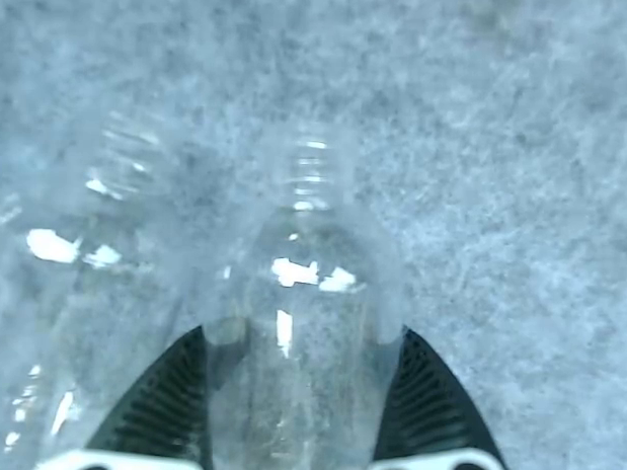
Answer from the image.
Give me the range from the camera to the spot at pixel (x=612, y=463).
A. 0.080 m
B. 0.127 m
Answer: B.
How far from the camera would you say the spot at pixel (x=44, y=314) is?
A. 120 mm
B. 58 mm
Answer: A.
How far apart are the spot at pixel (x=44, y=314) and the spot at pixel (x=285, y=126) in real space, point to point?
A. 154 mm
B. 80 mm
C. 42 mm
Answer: B.
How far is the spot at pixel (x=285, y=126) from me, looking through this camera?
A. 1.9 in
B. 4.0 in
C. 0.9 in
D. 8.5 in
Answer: B.
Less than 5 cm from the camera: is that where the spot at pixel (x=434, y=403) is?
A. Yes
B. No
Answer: B.
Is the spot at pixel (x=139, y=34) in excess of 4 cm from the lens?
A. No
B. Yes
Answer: B.
